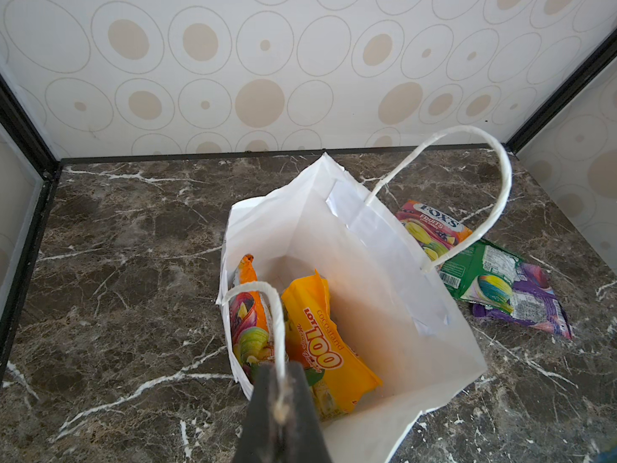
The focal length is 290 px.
Does reaching the orange packet located at (319, 341) mean moving the hand left or right?
Answer: right
what's the forward distance to the orange packet located at (319, 341) from the fingertips along the tool axis
Report lengths in centimetres. Round it. Leave out the unit.
Answer: 16
Still short of the colourful candy packet located at (247, 328) after the jaws advance 30 cm straight ahead? Reply YES or NO.
Answer: NO
Based on this wrist cam shot, is the colourful candy packet located at (247, 328) left of where the TCP is now? Reply YES or NO.
Answer: YES
